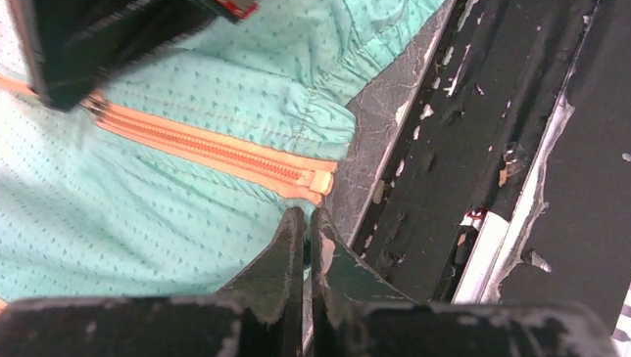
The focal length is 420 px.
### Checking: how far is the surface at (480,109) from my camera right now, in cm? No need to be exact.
22 centimetres

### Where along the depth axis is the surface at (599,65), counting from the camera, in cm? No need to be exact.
20 centimetres

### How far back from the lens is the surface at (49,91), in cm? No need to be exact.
16 centimetres

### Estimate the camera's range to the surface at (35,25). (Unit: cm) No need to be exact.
13 centimetres

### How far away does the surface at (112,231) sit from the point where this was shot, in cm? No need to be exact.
21 centimetres

